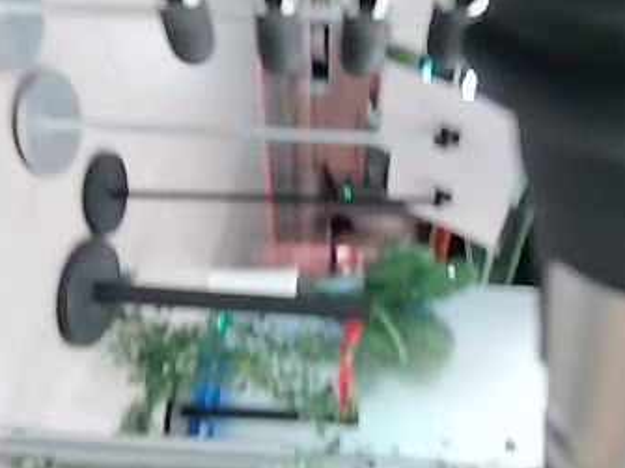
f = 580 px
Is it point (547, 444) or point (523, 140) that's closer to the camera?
point (523, 140)
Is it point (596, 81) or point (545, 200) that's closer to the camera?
point (596, 81)
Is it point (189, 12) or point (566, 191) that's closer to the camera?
point (566, 191)
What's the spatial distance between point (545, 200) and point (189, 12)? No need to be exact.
18 centimetres
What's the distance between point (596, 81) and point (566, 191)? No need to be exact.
2 centimetres
